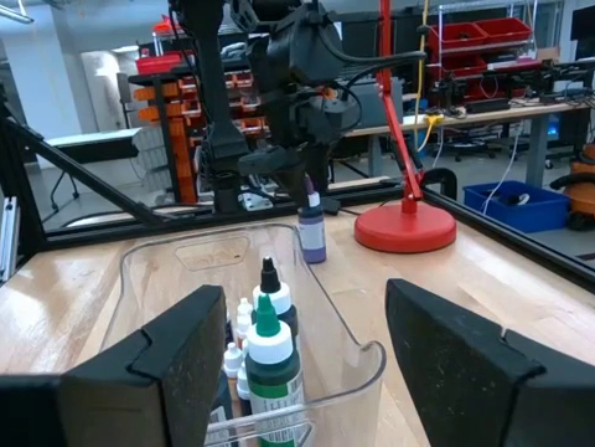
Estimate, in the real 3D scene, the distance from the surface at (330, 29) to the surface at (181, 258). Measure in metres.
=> Estimated: 0.397 metres.
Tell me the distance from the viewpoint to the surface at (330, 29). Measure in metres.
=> The depth is 0.414 metres.
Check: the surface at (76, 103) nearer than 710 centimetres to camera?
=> yep
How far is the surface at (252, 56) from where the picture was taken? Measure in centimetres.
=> 46.9 centimetres or so.
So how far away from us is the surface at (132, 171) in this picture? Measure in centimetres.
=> The camera is 344.5 centimetres from the surface at (132, 171).
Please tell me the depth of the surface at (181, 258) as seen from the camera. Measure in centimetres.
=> 62.5 centimetres or so.
